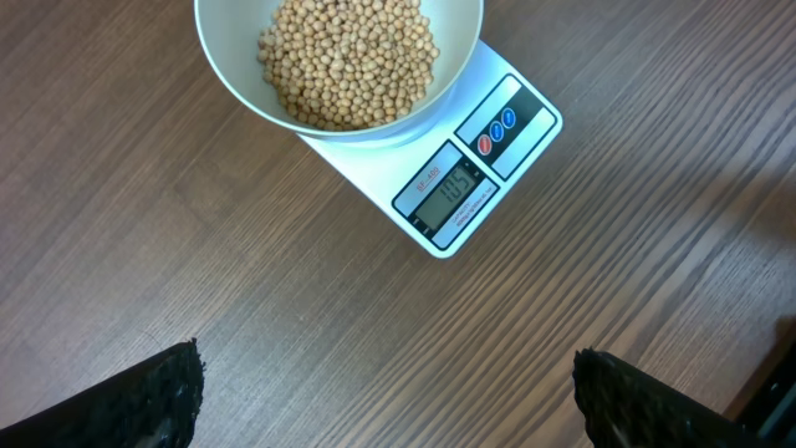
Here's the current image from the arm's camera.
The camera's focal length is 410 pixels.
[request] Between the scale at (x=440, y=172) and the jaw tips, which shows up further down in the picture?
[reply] the jaw tips
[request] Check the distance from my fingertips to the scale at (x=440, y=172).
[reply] 22.5 centimeters
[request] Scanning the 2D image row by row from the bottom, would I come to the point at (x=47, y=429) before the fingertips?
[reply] yes
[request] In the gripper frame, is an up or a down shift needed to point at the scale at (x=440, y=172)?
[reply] down
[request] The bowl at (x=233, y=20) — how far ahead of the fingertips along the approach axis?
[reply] 21.6 centimeters
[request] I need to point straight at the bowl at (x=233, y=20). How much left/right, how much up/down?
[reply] 10.6 centimeters left; 7.7 centimeters up
